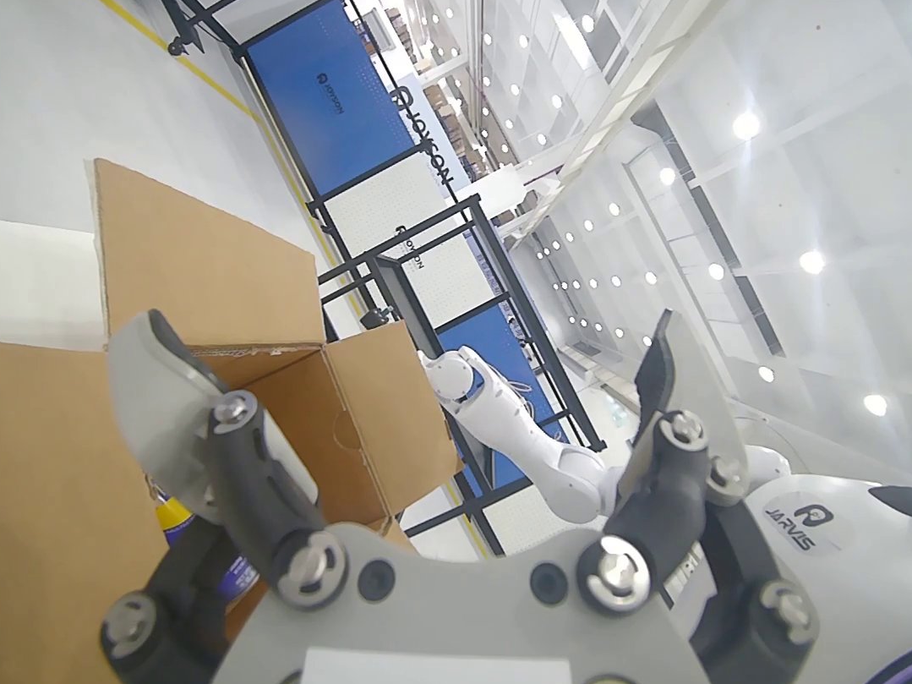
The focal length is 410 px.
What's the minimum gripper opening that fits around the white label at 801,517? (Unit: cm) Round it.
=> About 8 centimeters.
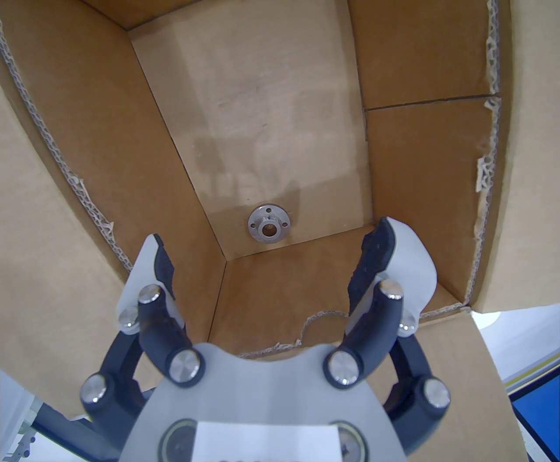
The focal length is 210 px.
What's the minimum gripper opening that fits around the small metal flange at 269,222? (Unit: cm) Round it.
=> About 6 centimeters.
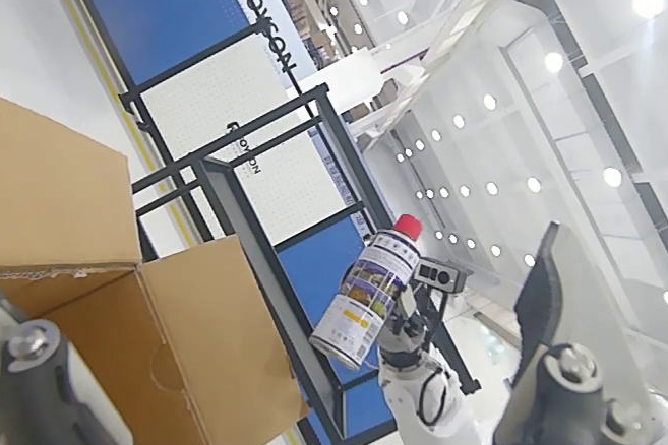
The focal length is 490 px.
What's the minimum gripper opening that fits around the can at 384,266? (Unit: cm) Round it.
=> About 6 centimeters.
